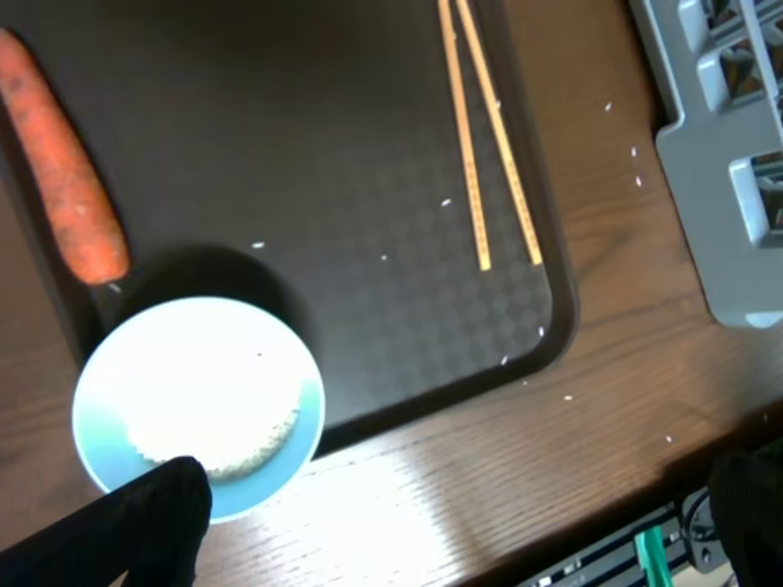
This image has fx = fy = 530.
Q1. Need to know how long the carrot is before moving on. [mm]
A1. 134 mm

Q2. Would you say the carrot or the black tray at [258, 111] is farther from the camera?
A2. the black tray

